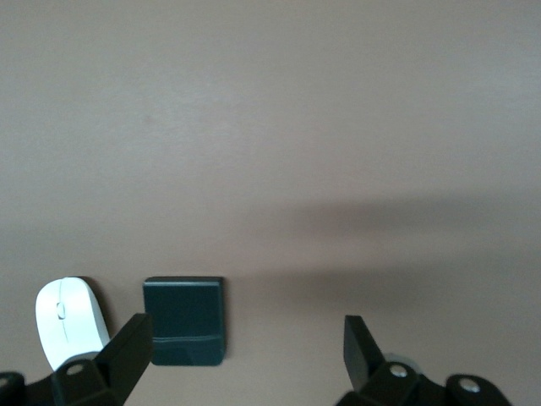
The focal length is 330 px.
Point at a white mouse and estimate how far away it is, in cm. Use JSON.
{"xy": [72, 329], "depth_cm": 29.5}
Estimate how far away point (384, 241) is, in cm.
29.5
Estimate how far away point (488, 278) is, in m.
0.294
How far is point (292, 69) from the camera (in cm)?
28.1
